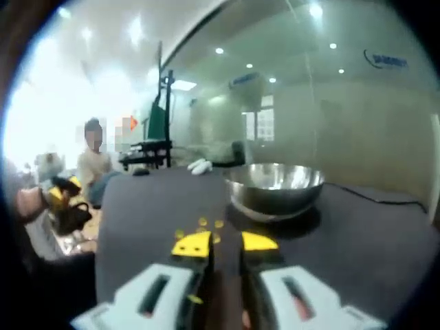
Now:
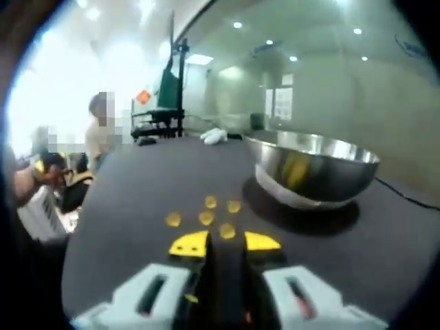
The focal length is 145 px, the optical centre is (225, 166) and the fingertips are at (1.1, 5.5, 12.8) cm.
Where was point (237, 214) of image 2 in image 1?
[221, 229]
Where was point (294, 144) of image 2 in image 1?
[261, 174]
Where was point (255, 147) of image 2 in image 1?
[231, 184]
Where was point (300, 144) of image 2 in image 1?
[265, 174]
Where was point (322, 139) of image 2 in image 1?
[286, 167]
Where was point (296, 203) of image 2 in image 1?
[264, 219]
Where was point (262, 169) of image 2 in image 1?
[236, 198]
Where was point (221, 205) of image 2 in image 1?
[209, 223]
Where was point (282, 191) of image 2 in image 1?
[252, 212]
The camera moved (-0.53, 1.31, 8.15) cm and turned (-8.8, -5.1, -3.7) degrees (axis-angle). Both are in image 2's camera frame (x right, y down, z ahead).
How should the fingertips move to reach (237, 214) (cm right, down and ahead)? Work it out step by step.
In image 1: (221, 229)
Lens distortion: too large to triangulate
Depth ≈ 16.6 cm
Right of the camera ≈ 1.3 cm
Down from the camera ≈ 5.7 cm
Offset = (right, down, depth) - fingertips = (1.3, 5.7, 16.6) - (1.1, 5.5, 12.8) = (0.2, 0.2, 3.8) cm
Between the fingers? no
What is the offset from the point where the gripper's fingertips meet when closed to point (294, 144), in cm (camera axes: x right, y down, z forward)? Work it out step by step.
In image 1: (261, 174)
Lens distortion: too large to triangulate
Depth ≈ 24.4 cm
Right of the camera ≈ 12.7 cm
Down from the camera ≈ -4.2 cm
Offset = (right, down, depth) - fingertips = (12.7, -4.2, 24.4) - (1.1, 5.5, 12.8) = (11.6, -9.7, 11.6) cm
Between the fingers? no
